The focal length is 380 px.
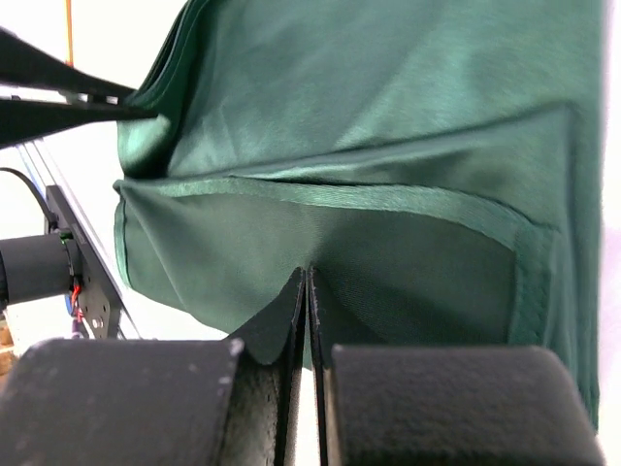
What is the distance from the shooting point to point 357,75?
13.0cm

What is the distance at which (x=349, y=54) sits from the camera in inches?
5.15

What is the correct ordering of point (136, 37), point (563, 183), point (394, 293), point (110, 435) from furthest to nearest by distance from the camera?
point (136, 37) > point (394, 293) > point (563, 183) > point (110, 435)

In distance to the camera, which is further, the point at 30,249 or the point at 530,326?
the point at 30,249

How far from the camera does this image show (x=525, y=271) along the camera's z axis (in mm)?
101

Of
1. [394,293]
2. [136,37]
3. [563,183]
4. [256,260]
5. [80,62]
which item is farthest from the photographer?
[80,62]

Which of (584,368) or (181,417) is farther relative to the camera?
(584,368)

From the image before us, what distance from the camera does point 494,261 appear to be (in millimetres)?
106

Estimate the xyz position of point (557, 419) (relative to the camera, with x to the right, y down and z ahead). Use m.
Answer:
(0.019, 0.015, 0.029)

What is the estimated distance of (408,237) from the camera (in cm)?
12.1

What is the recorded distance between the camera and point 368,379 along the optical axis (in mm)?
32

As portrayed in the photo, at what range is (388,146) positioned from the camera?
0.123 metres

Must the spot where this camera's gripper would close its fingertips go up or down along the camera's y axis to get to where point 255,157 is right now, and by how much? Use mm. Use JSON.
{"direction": "up", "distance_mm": 51}

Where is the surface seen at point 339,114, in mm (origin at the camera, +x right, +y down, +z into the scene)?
(10, -42, 136)

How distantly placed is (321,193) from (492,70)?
6.6cm

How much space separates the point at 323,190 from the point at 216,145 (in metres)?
0.073

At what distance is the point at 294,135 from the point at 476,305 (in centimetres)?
9.1

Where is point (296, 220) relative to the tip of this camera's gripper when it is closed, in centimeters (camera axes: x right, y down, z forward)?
(-0.3, -2.3, 0.2)

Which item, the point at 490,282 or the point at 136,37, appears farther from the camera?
the point at 136,37

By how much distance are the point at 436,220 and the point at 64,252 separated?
0.370 m

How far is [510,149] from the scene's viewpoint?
98 millimetres

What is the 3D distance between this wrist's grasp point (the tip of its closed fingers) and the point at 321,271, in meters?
0.007

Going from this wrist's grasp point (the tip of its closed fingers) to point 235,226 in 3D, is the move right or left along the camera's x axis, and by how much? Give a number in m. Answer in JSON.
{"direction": "left", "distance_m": 0.033}

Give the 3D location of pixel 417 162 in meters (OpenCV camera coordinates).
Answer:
(0.032, -0.021, 0.114)

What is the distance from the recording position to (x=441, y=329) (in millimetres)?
120

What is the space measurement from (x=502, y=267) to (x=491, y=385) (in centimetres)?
8.3

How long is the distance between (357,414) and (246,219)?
0.148 metres
